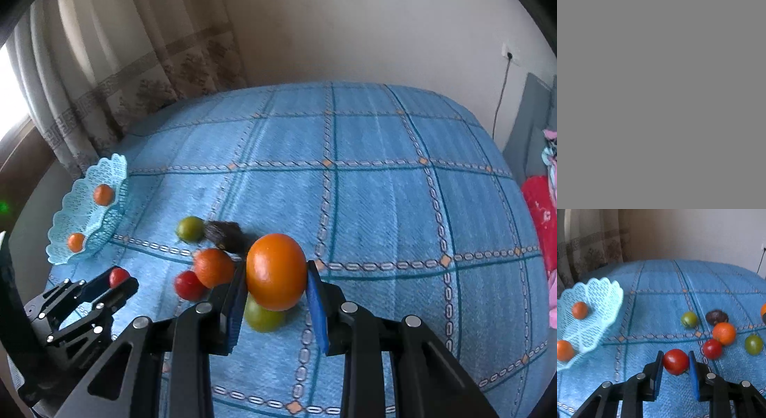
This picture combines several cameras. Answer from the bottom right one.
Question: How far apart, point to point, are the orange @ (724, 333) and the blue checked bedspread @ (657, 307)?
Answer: 0.134 meters

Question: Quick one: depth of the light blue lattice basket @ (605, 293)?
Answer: 0.201 meters

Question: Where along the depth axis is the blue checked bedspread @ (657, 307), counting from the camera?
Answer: 0.226 meters

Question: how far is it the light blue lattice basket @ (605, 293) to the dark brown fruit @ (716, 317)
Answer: 0.221 meters

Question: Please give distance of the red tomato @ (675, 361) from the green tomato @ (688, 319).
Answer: 0.093 meters

